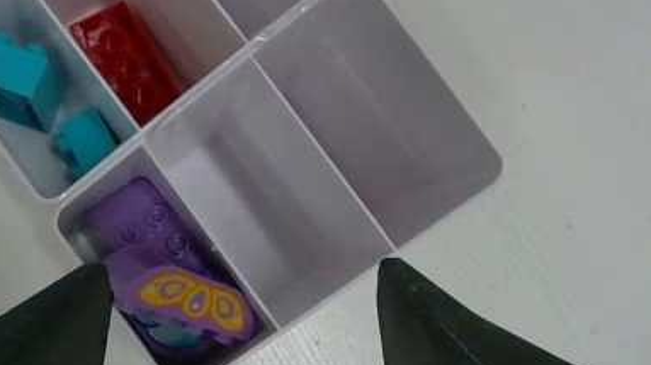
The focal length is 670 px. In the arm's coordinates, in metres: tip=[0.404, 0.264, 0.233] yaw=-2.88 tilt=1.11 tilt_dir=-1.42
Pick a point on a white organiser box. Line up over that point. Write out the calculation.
White organiser box: pixel (318, 87)
Spot straight below the gripper: (190, 307)
Error right in the image ≈ 0.064 m
Error up in the image ≈ 0.109 m
Image right, in the arm's axes = (cos(yaw), sin(yaw)) = (cos(-2.88), sin(-2.88)) = (-0.966, -0.259)
Image up, in the arm's axes = (-sin(yaw), cos(yaw)) = (0.259, -0.966)
Move = error right · image right + error up · image up = 0.064 · (-0.966, -0.259) + 0.109 · (0.259, -0.966) = (-0.034, -0.122) m
New position = tip + move = (0.404, 0.264) + (-0.034, -0.122) = (0.370, 0.142) m
Distance to move = √((-0.034)² + (-0.122)²) = 0.127 m
Lined up already (within 0.02 m)? 0.127 ≥ 0.02, so no
